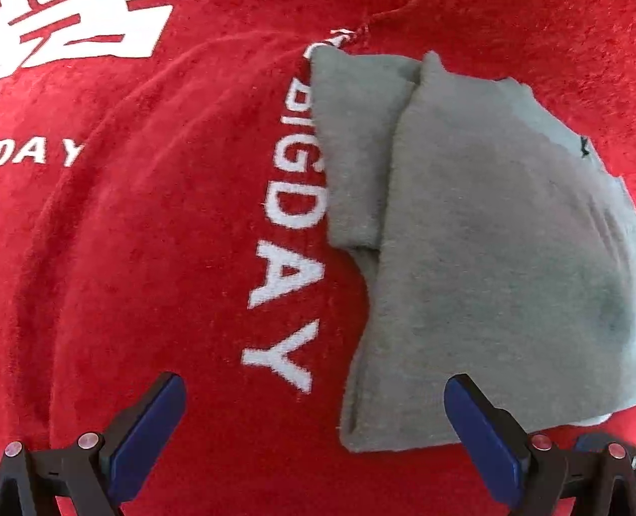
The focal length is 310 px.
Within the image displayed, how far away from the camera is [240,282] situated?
15.0 centimetres

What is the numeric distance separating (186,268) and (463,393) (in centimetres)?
13.7

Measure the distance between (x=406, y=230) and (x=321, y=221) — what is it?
4.5 cm

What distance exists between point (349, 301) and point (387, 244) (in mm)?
34

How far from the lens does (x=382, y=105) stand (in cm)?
18.2

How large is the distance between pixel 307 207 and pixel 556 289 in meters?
0.182

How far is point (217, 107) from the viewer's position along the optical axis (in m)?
0.174

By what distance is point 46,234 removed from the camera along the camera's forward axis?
0.476ft

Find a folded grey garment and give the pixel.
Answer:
(502,254)

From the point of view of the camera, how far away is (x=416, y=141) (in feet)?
0.573

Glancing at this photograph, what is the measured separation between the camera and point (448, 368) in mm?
142

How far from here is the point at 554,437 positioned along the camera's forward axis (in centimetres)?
14.6

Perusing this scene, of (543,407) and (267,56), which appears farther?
(267,56)

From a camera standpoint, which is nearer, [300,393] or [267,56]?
[300,393]

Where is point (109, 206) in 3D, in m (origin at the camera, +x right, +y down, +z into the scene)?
(-0.130, -0.035, 0.162)

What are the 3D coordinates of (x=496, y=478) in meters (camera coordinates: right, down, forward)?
(0.049, 0.058, 0.058)

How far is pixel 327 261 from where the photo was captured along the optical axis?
158 millimetres
